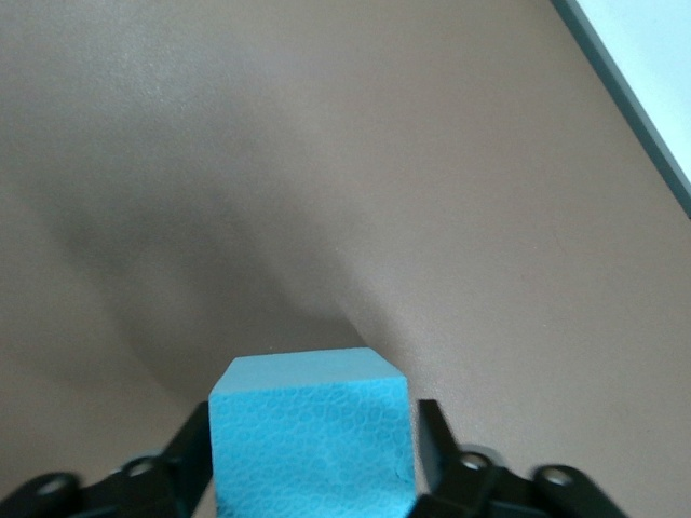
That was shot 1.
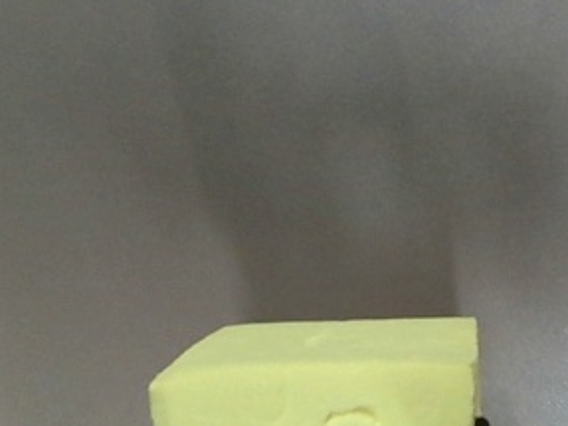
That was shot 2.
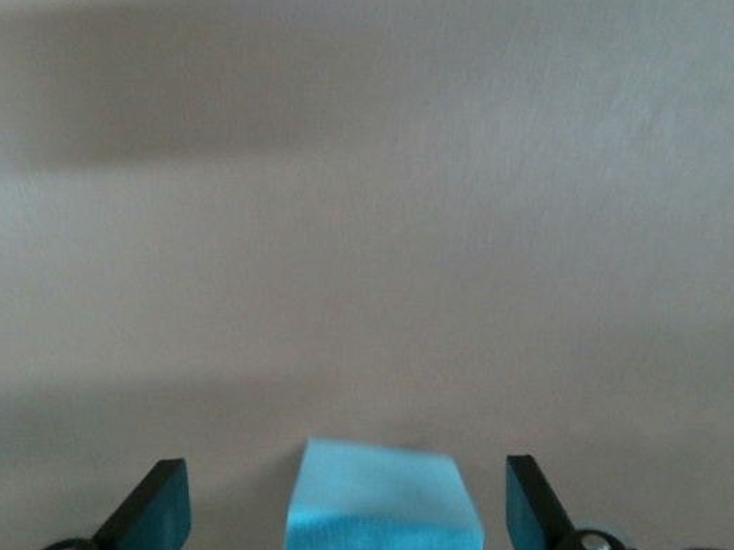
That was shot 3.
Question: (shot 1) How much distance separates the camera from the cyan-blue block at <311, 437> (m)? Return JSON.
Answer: {"value_m": 0.123}

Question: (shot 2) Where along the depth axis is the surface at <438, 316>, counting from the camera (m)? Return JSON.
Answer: {"value_m": 0.236}

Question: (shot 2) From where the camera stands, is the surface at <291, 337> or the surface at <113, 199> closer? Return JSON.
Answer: {"value": "surface at <291, 337>"}

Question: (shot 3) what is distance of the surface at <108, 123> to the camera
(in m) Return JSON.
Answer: {"value_m": 0.217}

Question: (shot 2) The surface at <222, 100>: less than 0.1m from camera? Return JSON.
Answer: {"value": false}

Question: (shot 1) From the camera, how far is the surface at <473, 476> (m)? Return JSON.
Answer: {"value_m": 0.104}

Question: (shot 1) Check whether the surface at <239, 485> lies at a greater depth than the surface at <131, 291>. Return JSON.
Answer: {"value": false}

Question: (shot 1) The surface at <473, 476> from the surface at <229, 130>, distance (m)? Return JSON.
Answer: {"value_m": 0.161}

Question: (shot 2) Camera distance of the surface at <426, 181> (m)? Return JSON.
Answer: {"value_m": 0.236}

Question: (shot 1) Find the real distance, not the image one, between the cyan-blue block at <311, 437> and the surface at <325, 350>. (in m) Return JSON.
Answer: {"value_m": 0.063}

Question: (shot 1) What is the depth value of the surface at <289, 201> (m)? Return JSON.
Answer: {"value_m": 0.186}

